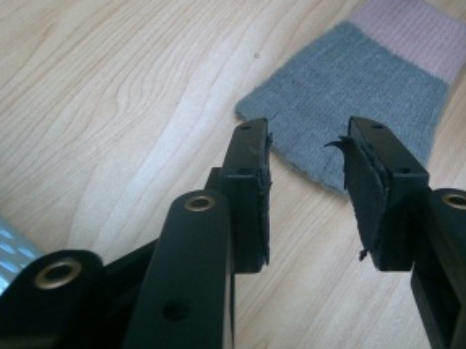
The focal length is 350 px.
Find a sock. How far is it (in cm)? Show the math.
Location: (374, 72)
Edges: (324, 34), (428, 157)
Size in the image = √((428 − 324)² + (157 − 34)²) = 161 px
Physical size ≈ 10.6 cm
Distance = focal length × physical size / size in the image = 350 × 10.6 / 161 = 23.0 cm
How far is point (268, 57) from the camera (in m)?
0.239
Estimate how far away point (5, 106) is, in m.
0.209
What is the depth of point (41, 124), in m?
0.207
